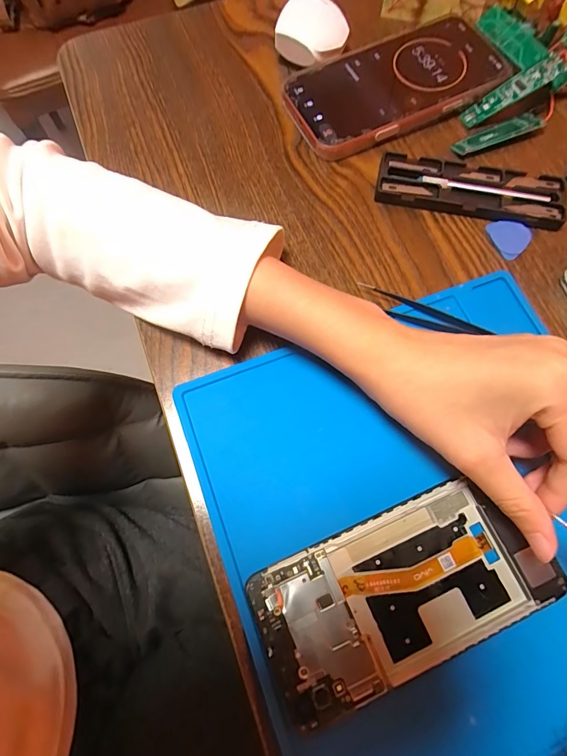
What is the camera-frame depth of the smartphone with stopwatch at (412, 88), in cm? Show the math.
Edge pixels: (295, 125), (493, 47)
Physical size across the view ~ 16.3 cm
Apparent size = sqrt((493 - 295)**2 + (125 - 47)**2) = 213 px
Focal length ~ 390 px
Distance = focal length * physical size / apparent size = 390 * 16.3 / 213 = 29.8 cm
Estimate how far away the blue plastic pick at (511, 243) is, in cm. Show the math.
Edge pixels: (487, 234), (532, 234)
Physical size across the view ~ 3.1 cm
Apparent size = 532 - 487 = 45 px
Distance = focal length * physical size / apparent size = 390 * 3.1 / 45 = 26.9 cm
